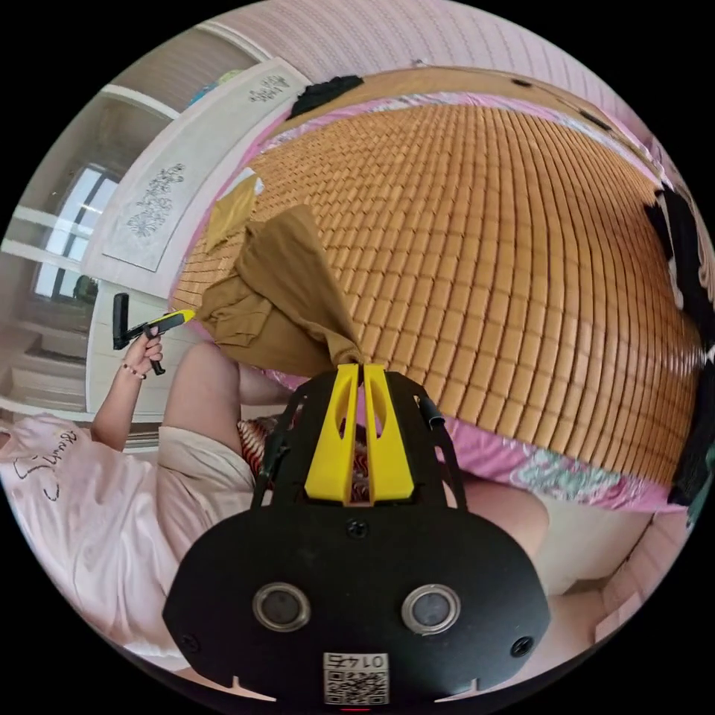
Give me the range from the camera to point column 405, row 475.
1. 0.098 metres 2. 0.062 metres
2

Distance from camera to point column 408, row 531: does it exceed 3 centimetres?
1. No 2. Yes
2

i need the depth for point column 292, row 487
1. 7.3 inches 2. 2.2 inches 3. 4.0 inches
2

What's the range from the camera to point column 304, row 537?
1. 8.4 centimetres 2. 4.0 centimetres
2

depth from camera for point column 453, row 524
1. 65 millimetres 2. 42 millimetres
2

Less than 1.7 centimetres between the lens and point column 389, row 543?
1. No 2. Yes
1

